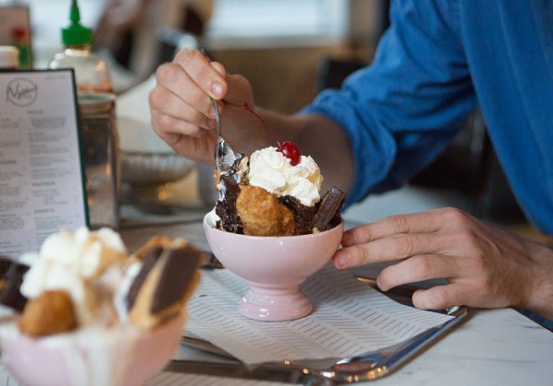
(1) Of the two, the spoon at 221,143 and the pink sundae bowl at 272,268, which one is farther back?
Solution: spoon
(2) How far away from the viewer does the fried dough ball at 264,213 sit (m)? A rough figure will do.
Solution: 0.90
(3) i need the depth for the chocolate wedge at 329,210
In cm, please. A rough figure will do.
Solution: 92
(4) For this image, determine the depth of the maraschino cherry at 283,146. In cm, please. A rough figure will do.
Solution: 95
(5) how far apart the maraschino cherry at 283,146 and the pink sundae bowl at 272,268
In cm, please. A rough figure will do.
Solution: 11
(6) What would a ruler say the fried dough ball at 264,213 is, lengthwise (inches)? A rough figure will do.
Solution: 2
